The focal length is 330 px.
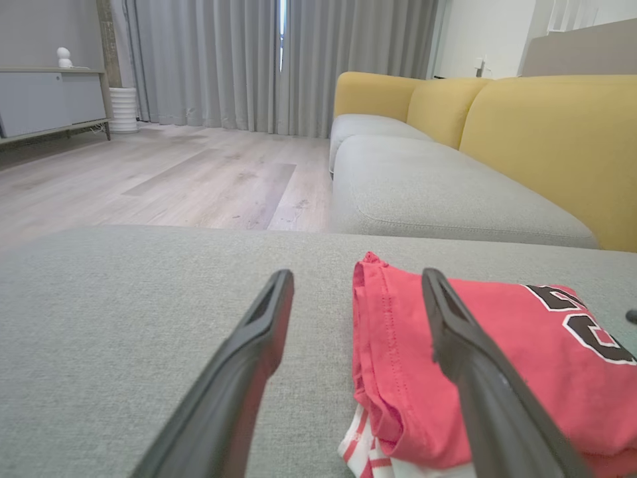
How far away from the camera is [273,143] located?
302.4 centimetres

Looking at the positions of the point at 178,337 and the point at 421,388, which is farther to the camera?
the point at 178,337

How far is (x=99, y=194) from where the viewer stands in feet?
5.224

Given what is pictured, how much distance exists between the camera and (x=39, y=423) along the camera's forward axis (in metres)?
0.183

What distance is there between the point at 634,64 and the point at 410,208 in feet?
3.297

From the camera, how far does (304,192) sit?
179.6 centimetres

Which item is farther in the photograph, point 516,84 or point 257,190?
point 257,190

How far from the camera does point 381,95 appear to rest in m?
2.576

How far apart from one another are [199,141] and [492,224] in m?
2.798

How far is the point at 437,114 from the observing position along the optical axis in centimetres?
186.2

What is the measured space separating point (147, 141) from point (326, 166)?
147.6cm

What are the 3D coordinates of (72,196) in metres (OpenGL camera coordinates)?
(-1.096, 0.191, -1.554)

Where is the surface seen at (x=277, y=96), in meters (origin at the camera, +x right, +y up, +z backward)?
(-0.419, 1.476, -3.473)

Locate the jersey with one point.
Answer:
(528, 372)

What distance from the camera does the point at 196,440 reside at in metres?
0.053

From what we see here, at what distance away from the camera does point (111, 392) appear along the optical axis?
7.92 inches

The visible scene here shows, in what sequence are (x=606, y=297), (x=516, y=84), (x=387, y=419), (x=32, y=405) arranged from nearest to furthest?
(x=387, y=419) → (x=32, y=405) → (x=606, y=297) → (x=516, y=84)

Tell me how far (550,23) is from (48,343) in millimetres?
2099
